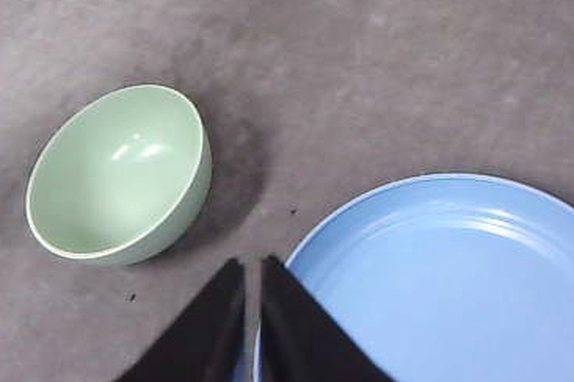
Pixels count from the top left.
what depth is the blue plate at 15.1 inches
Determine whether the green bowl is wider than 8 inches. No
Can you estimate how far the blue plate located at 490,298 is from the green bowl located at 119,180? 11.3 inches
